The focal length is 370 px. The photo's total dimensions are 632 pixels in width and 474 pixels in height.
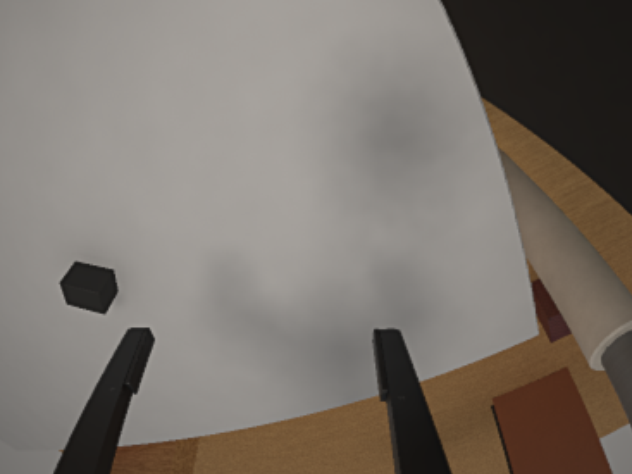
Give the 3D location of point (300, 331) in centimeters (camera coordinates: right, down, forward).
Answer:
(-1.3, 8.0, 30.8)

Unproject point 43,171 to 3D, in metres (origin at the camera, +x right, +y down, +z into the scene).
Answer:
(-0.205, -0.050, 0.225)

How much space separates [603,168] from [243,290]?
462 millimetres

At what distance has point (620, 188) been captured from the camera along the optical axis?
0.35 metres

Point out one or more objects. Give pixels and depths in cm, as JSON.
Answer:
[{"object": "block", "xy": [90, 286], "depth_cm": 25.3}]

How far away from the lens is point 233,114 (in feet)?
0.67

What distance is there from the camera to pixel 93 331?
325 millimetres

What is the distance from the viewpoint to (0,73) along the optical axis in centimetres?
18.0

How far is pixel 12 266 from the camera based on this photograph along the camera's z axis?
280mm

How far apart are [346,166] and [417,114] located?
0.05 meters

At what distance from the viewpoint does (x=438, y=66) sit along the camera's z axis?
0.18 m

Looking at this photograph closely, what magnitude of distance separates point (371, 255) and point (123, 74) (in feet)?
0.67

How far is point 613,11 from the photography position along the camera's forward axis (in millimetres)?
213

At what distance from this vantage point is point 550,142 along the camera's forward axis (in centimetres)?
52.7
